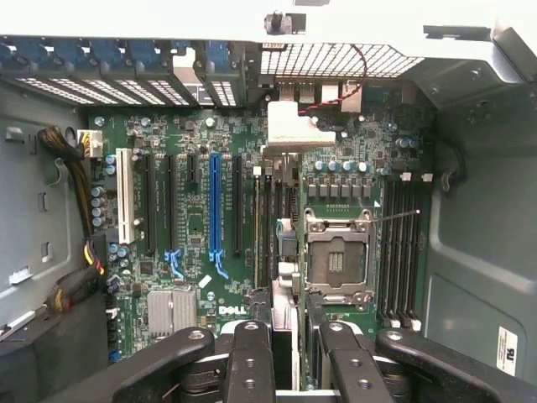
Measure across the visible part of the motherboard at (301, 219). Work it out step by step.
Actual size: about 30.6 cm
Endpoints: (107, 235), (427, 209)
Size in the image = sqrt((427 - 107)^2 + (235 - 209)^2) = 321 px
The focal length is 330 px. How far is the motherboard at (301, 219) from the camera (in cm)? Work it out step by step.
Depth = focal length * actual size / size in the image = 330 * 30.6 / 321 = 31.5 cm
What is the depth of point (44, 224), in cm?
25.0
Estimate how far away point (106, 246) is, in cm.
30.6
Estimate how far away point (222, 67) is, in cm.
19.4
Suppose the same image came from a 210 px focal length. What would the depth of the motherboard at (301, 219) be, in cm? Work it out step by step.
Depth = focal length * actual size / size in the image = 210 * 30.6 / 321 = 20.0 cm
